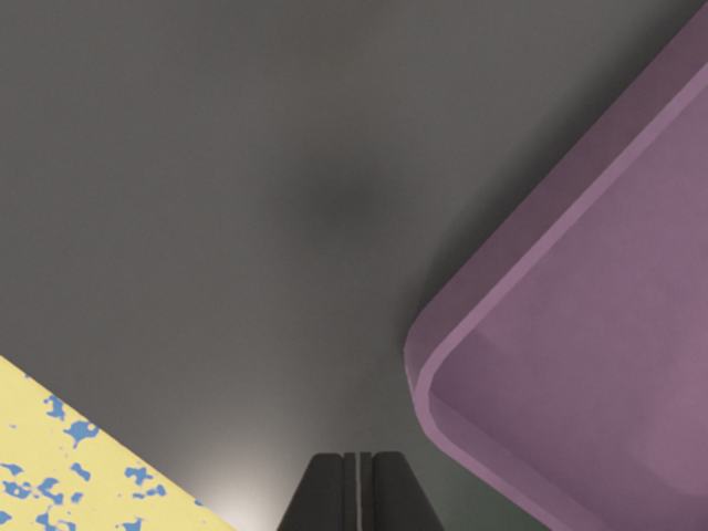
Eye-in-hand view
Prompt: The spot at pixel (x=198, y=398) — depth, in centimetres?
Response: 22.0 centimetres

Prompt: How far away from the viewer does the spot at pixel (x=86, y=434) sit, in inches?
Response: 8.9 inches

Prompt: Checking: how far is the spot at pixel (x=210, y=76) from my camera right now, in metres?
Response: 0.184 metres

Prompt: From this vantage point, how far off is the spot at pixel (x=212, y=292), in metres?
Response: 0.207 metres

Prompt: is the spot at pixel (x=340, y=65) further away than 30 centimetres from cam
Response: nope

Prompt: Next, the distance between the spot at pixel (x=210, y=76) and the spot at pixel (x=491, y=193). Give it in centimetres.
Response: 10.2 centimetres

